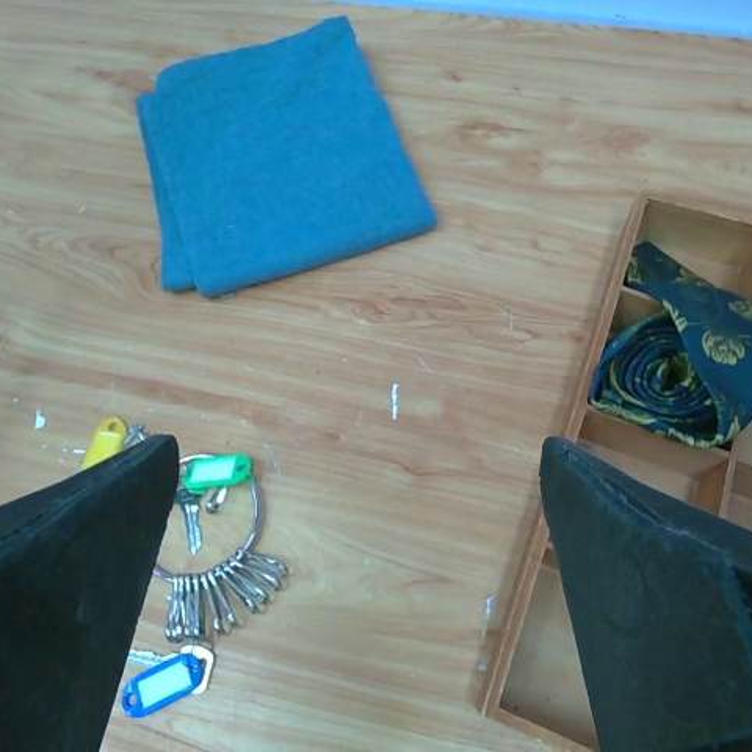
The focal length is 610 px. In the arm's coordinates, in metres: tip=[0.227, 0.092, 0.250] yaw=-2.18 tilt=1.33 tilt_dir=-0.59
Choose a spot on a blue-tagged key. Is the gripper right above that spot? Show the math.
Blue-tagged key: at (173, 680)
Going straight down, the gripper lands at: (397, 585)
Gap right in the picture: about -0.130 m
Gap up in the picture: about -0.054 m
Picture right, in the arm's axes = (cos(yaw), sin(yaw)) = (cos(-2.18), sin(-2.18)) = (-0.572, -0.820)
Picture up, in the arm's axes = (-sin(yaw), cos(yaw)) = (0.820, -0.572)
Move = gap right * picture right + gap up * picture up = -0.130 * (-0.572, -0.820) + (-0.054) * (0.820, -0.572) = (0.030, 0.137) m
Target = tip + move = (0.227, 0.092) + (0.030, 0.137) = (0.257, 0.229) m
Length of the move = sqrt(0.030^2 + 0.137^2) = 0.140 m
Lined up (within 0.02 m)? 0.140 >= 0.02, so no
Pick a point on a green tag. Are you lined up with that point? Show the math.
Green tag: at (218, 470)
Going straight down, the gripper lands at: (397, 585)
Gap right in the picture: about -0.115 m
Gap up in the picture: about 0.069 m
Picture right, in the arm's axes = (cos(yaw), sin(yaw)) = (cos(-2.18), sin(-2.18)) = (-0.572, -0.820)
Picture up, in the arm's axes = (-sin(yaw), cos(yaw)) = (0.820, -0.572)
Move = gap right * picture right + gap up * picture up = -0.115 * (-0.572, -0.820) + 0.069 * (0.820, -0.572) = (0.122, 0.055) m
Target = tip + move = (0.227, 0.092) + (0.122, 0.055) = (0.349, 0.147) m
Length of the move = sqrt(0.122^2 + 0.055^2) = 0.134 m
Lined up (within 0.02 m)? 0.134 >= 0.02, so no
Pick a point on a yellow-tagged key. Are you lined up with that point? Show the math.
Yellow-tagged key: at (110, 434)
Going straight down, the gripper lands at: (397, 585)
Gap right in the picture: about -0.197 m
Gap up in the picture: about 0.098 m
Picture right, in the arm's axes = (cos(yaw), sin(yaw)) = (cos(-2.18), sin(-2.18)) = (-0.572, -0.820)
Picture up, in the arm's axes = (-sin(yaw), cos(yaw)) = (0.820, -0.572)
Move = gap right * picture right + gap up * picture up = -0.197 * (-0.572, -0.820) + 0.098 * (0.820, -0.572) = (0.193, 0.105) m
Target = tip + move = (0.227, 0.092) + (0.193, 0.105) = (0.420, 0.197) m
Length of the move = sqrt(0.193^2 + 0.105^2) = 0.220 m
Lined up (within 0.02 m)? 0.220 >= 0.02, so no
